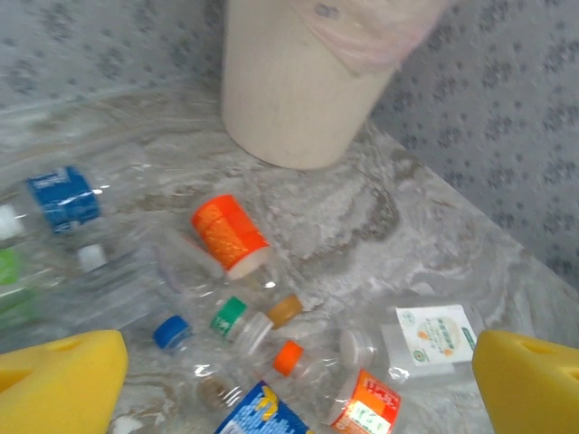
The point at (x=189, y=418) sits 307mm from the camera.
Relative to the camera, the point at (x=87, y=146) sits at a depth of 460mm.
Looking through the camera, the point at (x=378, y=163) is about 605mm away.
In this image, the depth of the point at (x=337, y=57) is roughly 370mm.
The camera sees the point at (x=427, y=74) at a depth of 640mm.
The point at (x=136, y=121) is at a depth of 513mm.
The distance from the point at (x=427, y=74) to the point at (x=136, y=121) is 503mm.
